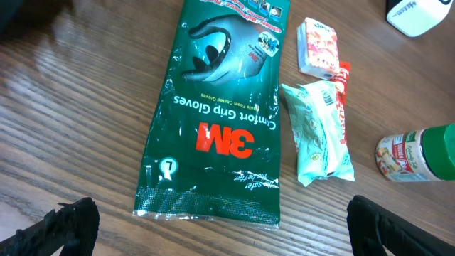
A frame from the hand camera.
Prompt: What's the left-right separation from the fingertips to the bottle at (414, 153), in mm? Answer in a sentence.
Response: To line the gripper up with the bottle at (414, 153), it needs to move 228mm right.

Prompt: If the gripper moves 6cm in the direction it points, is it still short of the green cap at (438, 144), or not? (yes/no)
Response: yes

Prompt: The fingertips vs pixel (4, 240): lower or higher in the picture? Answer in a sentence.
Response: The fingertips are higher in the picture.

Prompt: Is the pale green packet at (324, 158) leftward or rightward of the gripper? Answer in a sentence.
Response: To reach the pale green packet at (324, 158), the hand has to go right.

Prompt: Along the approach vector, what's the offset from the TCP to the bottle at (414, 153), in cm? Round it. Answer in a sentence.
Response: Only counting the approach direction, the bottle at (414, 153) is forward of the fingertip plane by 17cm.

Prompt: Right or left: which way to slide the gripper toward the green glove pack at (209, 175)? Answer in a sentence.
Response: In the photo, the green glove pack at (209, 175) is found to the left of the gripper.

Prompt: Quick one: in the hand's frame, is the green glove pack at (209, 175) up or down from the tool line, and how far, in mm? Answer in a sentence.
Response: The up/down move of the end effector in its own frame that lines it up with the green glove pack at (209, 175) is 63mm down.

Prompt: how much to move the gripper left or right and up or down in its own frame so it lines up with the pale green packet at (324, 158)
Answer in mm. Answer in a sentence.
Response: To line the gripper up with the pale green packet at (324, 158) in its own frame, it should move 103mm right and 64mm down.

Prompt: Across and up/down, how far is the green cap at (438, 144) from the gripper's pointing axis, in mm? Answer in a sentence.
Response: The alignment correction needed for the green cap at (438, 144) in the end effector's frame is 239mm right and 58mm down.

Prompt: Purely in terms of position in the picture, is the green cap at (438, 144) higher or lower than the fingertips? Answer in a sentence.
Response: In the picture, the green cap at (438, 144) appears higher than the fingertips.

